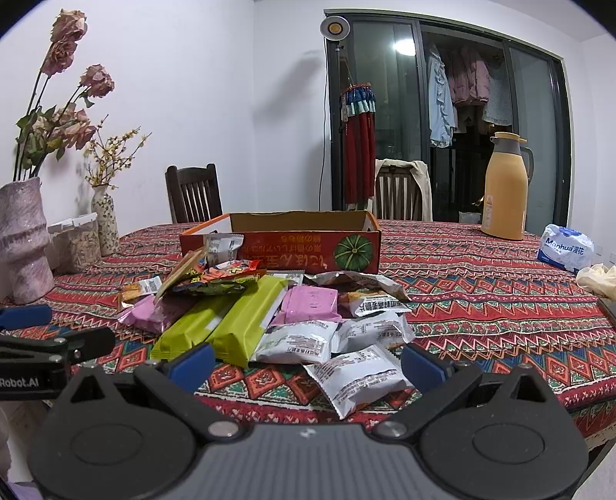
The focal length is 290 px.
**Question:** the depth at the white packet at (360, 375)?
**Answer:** Around 0.20 m.

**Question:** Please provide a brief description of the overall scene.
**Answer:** A table covered with a patterned cloth holds a pile of assorted packets in front of an open cardboard box. Vases of flowers stand on the left, while a large jug and a soft plastic pack stand on the right. Behind the table are chairs and a dark-framed glass doorway, through which hanging clothes are visible.

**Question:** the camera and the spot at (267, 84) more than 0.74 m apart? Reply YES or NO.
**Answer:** YES.

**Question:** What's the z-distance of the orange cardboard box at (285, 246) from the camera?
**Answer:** Somewhere near 0.43 m.

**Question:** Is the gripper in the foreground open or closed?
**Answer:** It is open.

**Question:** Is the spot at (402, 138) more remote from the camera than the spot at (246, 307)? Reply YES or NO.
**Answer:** YES.

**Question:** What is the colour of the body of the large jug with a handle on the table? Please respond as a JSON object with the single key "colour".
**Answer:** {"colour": "light orange"}

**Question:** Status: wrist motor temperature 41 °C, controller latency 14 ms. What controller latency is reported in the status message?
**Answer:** 14 ms

